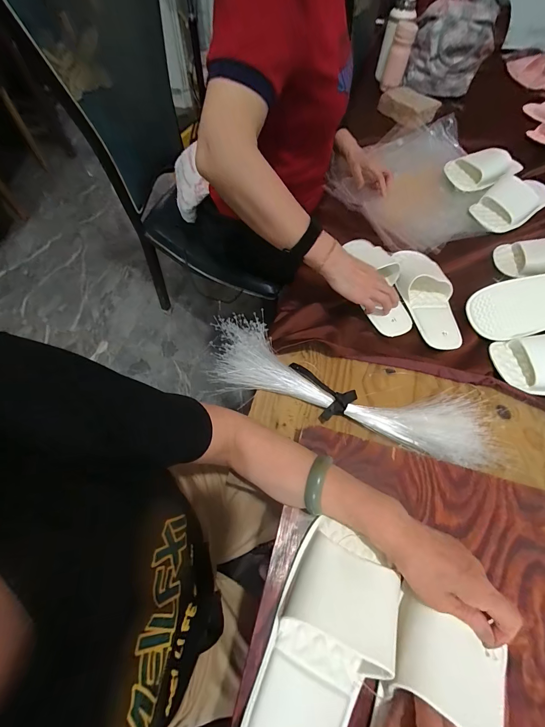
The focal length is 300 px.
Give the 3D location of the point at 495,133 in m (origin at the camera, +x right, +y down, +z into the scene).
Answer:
(0.717, -0.738, 0.971)

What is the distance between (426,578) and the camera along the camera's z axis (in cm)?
28.3

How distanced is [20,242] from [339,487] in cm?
176.2

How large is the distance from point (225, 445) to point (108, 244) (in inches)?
61.89

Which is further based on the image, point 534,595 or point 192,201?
point 192,201

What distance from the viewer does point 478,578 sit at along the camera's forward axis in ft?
0.900

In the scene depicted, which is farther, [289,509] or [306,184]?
[306,184]

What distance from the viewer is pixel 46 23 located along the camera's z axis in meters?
0.575

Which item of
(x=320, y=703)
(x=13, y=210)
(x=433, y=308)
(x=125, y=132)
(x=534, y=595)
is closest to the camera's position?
(x=320, y=703)

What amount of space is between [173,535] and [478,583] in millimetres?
283

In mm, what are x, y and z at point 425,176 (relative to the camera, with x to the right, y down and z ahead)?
(392, -479, 776)

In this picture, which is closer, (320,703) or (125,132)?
(320,703)

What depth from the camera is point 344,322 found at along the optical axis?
555mm

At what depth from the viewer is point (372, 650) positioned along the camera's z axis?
0.867ft

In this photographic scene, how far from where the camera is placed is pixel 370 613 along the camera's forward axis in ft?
0.915

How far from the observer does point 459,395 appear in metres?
0.506

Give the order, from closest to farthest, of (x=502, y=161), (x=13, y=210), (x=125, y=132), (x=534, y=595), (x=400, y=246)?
(x=534, y=595) < (x=400, y=246) < (x=502, y=161) < (x=125, y=132) < (x=13, y=210)

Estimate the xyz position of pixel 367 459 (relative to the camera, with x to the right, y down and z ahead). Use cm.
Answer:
(12.7, 12.8, 40.2)

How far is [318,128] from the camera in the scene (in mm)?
567

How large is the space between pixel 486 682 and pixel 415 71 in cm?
150.4

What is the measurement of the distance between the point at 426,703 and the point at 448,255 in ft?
2.369

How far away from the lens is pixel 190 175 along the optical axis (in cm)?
70.0

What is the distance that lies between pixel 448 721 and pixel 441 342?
480 mm
